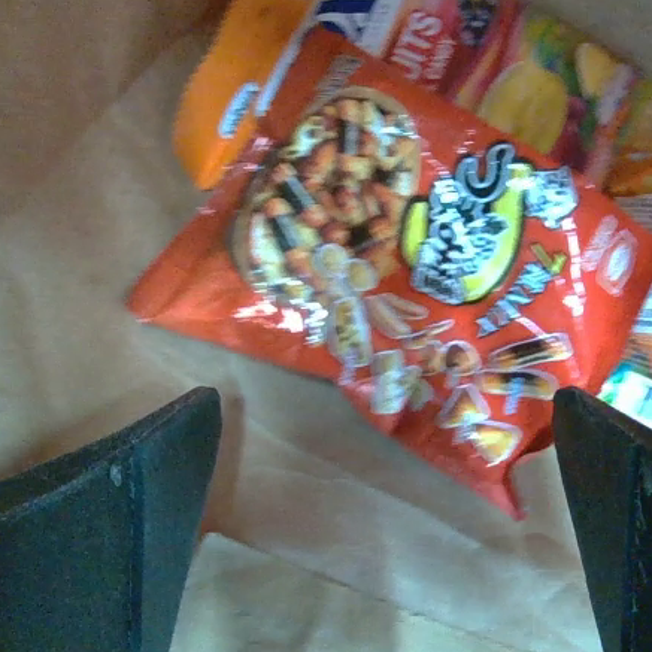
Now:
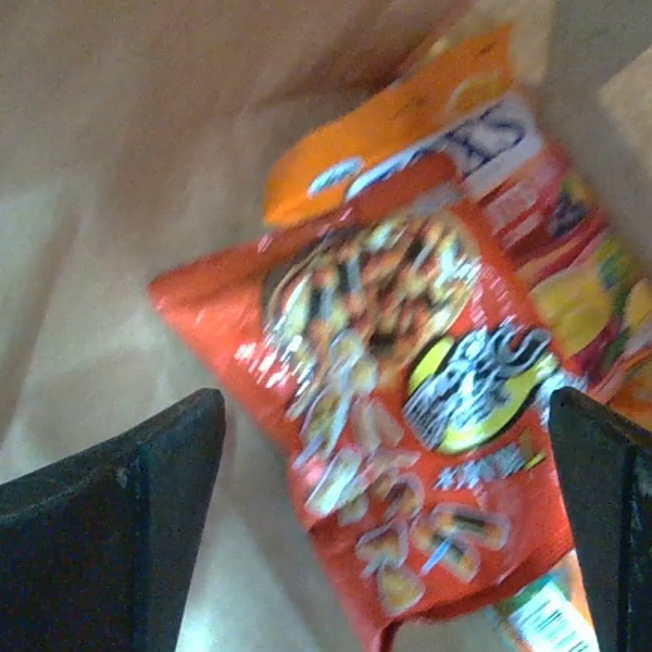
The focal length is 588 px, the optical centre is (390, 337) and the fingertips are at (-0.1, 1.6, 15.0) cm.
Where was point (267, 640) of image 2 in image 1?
[404, 543]
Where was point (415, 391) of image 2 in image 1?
[416, 264]
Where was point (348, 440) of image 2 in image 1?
[380, 338]
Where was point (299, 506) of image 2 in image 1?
[369, 417]
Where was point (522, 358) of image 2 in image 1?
[498, 181]
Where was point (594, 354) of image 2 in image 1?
[569, 141]
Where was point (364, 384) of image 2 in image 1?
[365, 282]
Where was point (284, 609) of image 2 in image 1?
[408, 512]
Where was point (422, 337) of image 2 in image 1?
[396, 211]
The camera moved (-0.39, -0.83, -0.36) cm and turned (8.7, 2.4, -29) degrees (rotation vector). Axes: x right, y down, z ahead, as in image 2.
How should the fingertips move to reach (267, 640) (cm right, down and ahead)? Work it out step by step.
In image 1: (404, 543)
Lens distortion: small, but the point shifts too little to triangulate reliably
Depth by eye ≈ 17.3 cm
Right of the camera = (x - centre x) * depth / focal length = (267 - 390) * 17.3 / 588 = -3.6 cm
Down from the camera = (y - centre y) * depth / focal length = (640 - 337) * 17.3 / 588 = 8.9 cm
Offset = (right, down, depth) - fingertips = (-3.6, 8.9, 17.3) - (-0.1, 1.6, 15.0) = (-3.5, 7.3, 2.3) cm
Would closing now pinch that exact spot? no
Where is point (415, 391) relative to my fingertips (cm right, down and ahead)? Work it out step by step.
In image 1: (416, 264)
Lens distortion: small
With the camera's turn undone = (416, 264) rotated by (-8.7, -2.4, 29) degrees = (402, 365)
Parallax in y = 365 - 391 = -26 px
Pixels from centre = 365 - 337 = 28 px
Depth = (focal length * move down - pixels from centre * move ahead) / parallax = (588 * (-0.83) - 28 * (-0.36)) / (-26) = (-488.04 - (-10.08)) / (-26) = -477.96 / (-26) = 18.4 cm
Right of the camera = (x - centre x) * depth / focal length = (415 - 390) * 18.4 / 588 = 0.8 cm
Down from the camera = (y - centre y) * depth / focal length = (391 - 337) * 18.4 / 588 = 1.7 cm
Offset = (right, down, depth) - fingertips = (0.8, 1.7, 18.4) - (-0.1, 1.6, 15.0) = (0.9, 0.1, 3.4) cm
Would closing now pinch that exact spot? no
